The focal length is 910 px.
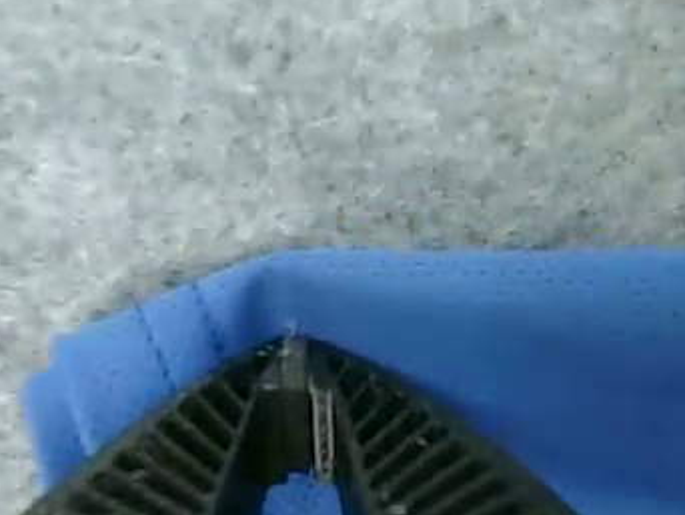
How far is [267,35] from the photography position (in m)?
0.11

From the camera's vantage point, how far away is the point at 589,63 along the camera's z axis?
0.355 ft

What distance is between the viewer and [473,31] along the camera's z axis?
108 millimetres

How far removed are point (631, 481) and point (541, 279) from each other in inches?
1.17

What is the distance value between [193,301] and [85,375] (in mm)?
17

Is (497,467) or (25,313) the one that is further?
(25,313)

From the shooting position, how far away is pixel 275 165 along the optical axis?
0.372ft

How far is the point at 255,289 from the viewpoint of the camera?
11.5 cm

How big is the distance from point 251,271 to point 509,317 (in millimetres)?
33

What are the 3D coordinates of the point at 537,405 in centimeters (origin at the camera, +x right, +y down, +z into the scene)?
(2.4, 1.9, 11.6)

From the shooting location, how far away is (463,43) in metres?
0.11

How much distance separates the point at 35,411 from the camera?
122 millimetres

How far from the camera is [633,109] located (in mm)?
110

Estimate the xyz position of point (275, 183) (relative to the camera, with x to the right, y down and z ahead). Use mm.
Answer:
(-8, -9, 114)

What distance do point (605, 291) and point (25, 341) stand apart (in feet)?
0.25

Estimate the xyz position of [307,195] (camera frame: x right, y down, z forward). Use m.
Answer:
(-0.004, -0.008, 0.114)

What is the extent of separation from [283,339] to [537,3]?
0.05 m

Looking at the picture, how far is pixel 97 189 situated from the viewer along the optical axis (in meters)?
0.12
